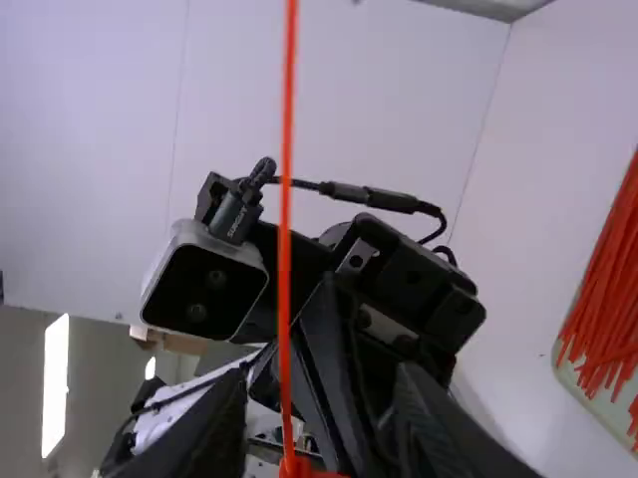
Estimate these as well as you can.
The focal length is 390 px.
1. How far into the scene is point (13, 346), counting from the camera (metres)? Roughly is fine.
I'd estimate 2.37 metres.
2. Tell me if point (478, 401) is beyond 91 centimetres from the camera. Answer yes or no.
No.
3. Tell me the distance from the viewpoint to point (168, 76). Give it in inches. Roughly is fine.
Roughly 30 inches from the viewpoint.
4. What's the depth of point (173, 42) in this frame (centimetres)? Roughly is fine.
Roughly 74 centimetres.
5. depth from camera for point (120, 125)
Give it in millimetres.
Point (120, 125) sits about 772 millimetres away.
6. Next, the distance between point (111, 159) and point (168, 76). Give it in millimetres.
I'd say 206 millimetres.
